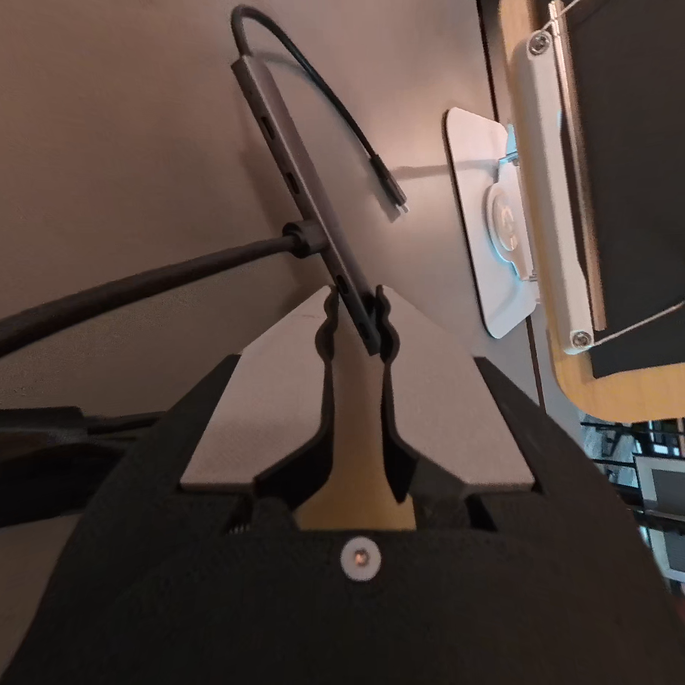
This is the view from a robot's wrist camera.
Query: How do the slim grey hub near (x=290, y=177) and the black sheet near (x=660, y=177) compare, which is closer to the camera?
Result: Should be the slim grey hub.
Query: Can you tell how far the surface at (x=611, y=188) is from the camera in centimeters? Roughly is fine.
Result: It's 22 centimeters away.
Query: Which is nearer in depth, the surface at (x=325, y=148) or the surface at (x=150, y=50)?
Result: The surface at (x=150, y=50) is the nearer one.
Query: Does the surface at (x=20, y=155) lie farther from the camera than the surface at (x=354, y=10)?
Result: No
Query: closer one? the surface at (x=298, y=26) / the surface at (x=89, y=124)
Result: Pretty sure it's the surface at (x=89, y=124).
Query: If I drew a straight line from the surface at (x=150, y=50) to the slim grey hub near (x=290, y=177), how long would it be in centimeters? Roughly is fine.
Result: They're about 8 centimeters apart.
